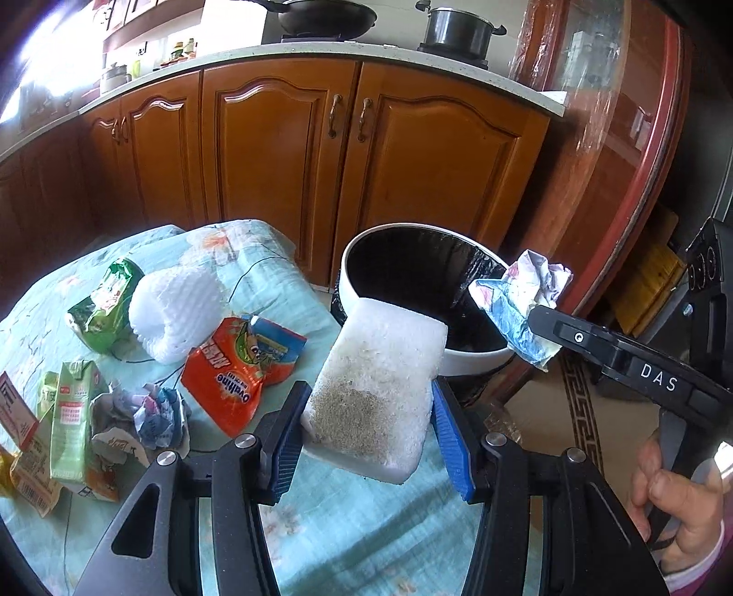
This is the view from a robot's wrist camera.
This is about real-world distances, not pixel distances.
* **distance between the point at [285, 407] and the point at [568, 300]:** 52.9 centimeters.
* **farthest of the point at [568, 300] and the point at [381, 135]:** The point at [381, 135].
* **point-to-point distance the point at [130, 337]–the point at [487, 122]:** 72.9 centimeters.
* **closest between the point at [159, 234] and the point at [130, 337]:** The point at [130, 337].
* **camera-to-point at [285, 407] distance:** 9.2 centimeters.
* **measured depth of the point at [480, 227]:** 68.8 centimeters.
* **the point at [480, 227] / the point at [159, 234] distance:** 73.2 centimeters.
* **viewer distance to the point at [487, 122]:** 49.8 centimeters.
